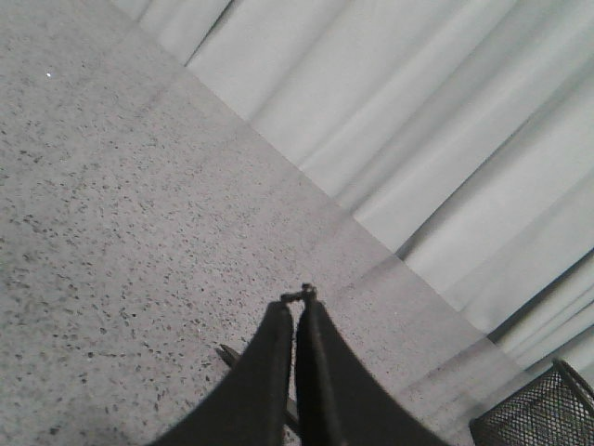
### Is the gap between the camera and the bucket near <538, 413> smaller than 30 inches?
Yes

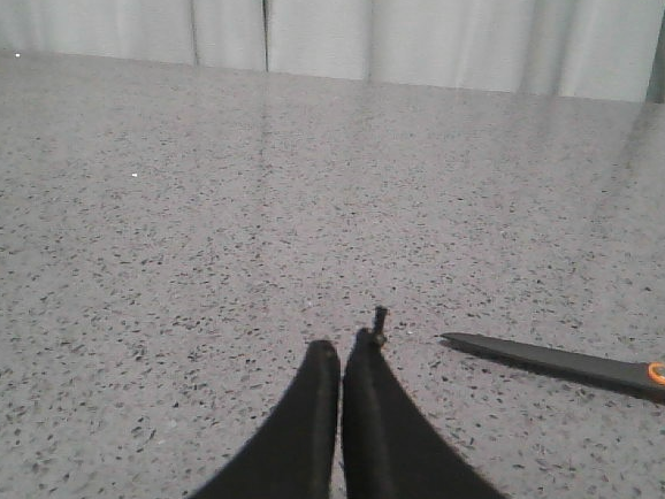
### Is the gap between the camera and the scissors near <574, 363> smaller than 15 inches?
Yes

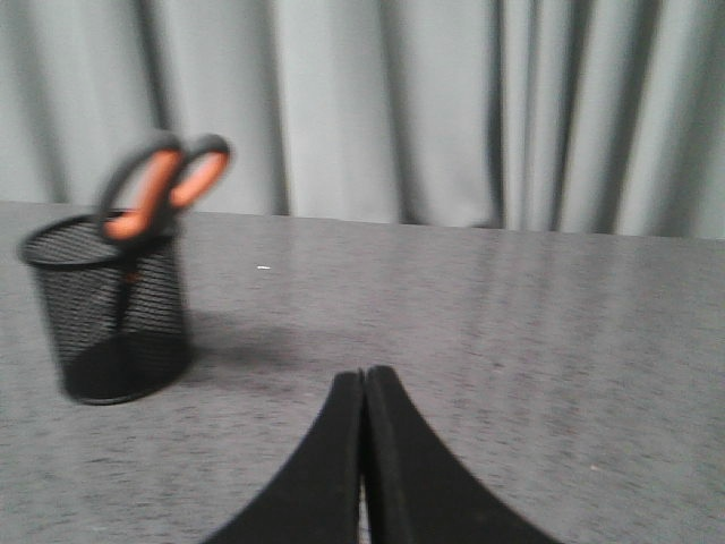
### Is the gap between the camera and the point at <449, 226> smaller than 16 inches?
No

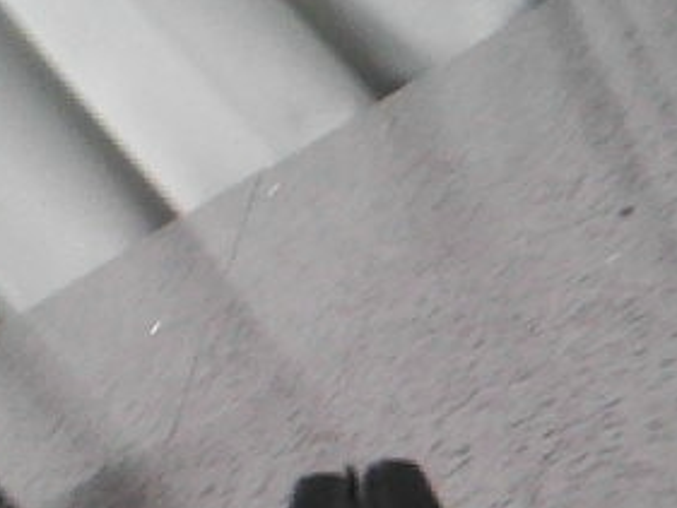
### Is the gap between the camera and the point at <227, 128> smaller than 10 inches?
No

